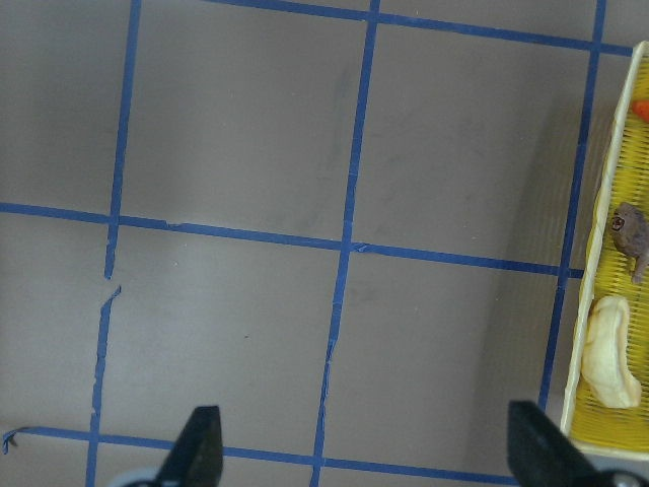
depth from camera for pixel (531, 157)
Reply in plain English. In this image, the depth of pixel (531, 157) is roughly 19.6 in.
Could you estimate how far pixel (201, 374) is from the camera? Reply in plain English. Pixel (201, 374) has a depth from the camera of 19.8 in.
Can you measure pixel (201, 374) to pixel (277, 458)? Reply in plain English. In the real scene, pixel (201, 374) and pixel (277, 458) are separated by 4.8 in, point to point.
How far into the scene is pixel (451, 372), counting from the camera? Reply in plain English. Looking through the camera, pixel (451, 372) is about 20.0 in away.
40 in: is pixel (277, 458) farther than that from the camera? No.
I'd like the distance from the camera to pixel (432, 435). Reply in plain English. The distance from the camera to pixel (432, 435) comes out to 20.1 in.
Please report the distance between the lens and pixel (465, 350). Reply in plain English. Pixel (465, 350) has a depth from the camera of 19.9 in.
